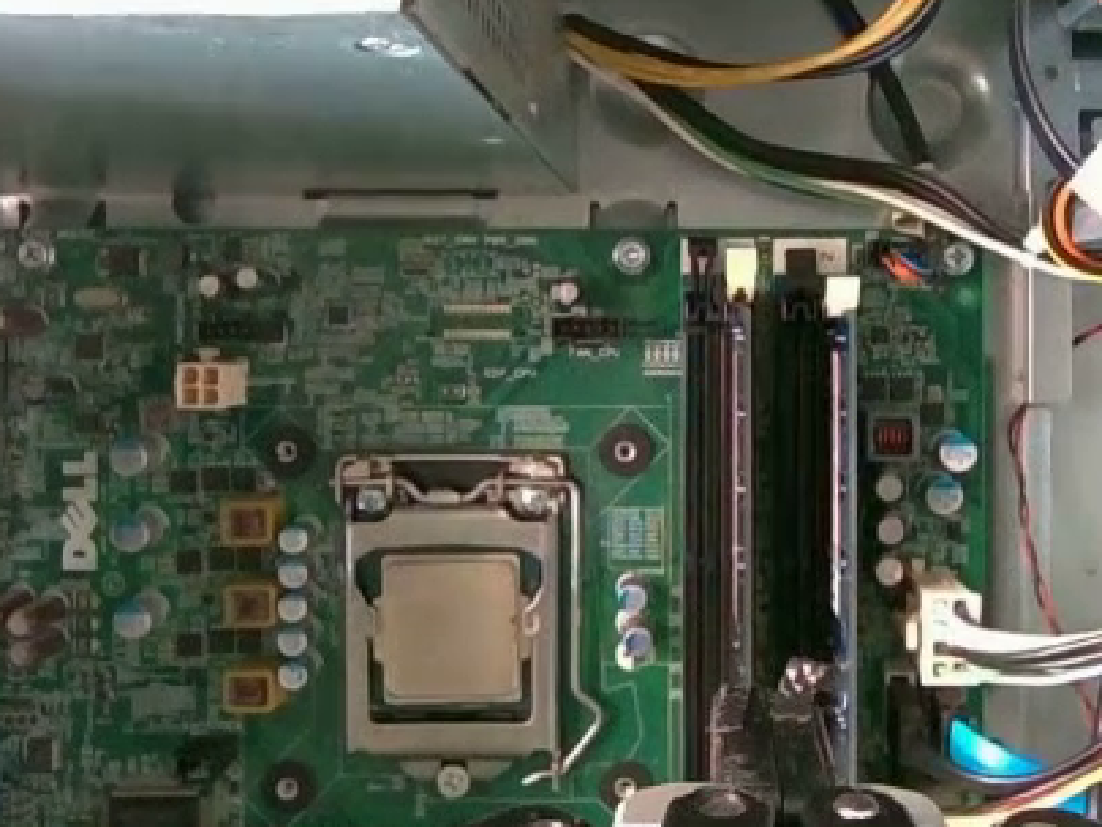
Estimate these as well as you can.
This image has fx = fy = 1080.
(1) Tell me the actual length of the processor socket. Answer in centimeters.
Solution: Looks like 6.6 cm.
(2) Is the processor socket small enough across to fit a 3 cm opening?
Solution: No
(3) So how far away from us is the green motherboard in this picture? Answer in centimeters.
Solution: Somewhere near 23.9 cm.
